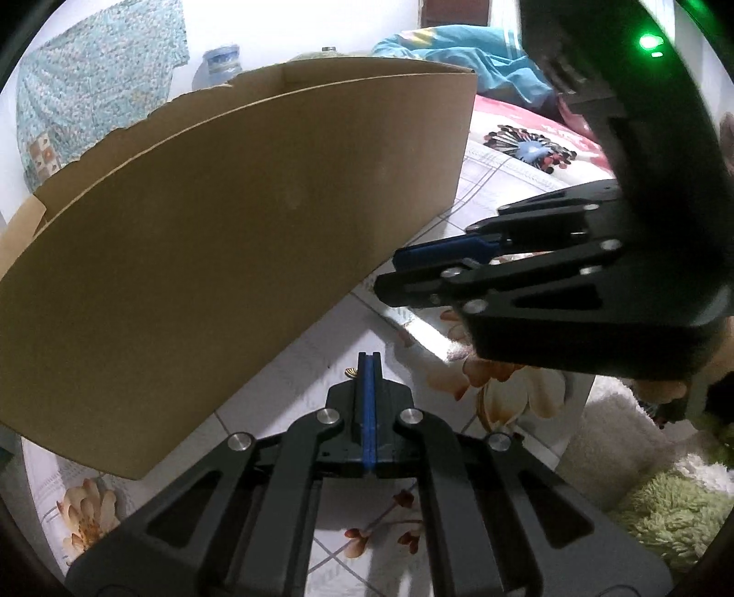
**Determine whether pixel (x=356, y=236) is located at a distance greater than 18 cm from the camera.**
Nope.

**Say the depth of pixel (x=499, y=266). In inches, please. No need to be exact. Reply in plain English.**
Pixel (x=499, y=266) has a depth from the camera of 4 in.

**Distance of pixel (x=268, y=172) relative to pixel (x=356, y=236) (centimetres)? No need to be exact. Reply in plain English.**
Going straight from pixel (x=356, y=236) to pixel (x=268, y=172) covers 6 cm.

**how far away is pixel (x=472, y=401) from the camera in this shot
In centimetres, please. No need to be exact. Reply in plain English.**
Relative to the camera, pixel (x=472, y=401) sits at a depth of 12 cm.

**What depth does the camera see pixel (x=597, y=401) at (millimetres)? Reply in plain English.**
The camera sees pixel (x=597, y=401) at a depth of 112 mm.

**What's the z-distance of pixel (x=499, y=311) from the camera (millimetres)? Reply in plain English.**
The camera is separated from pixel (x=499, y=311) by 73 mm.

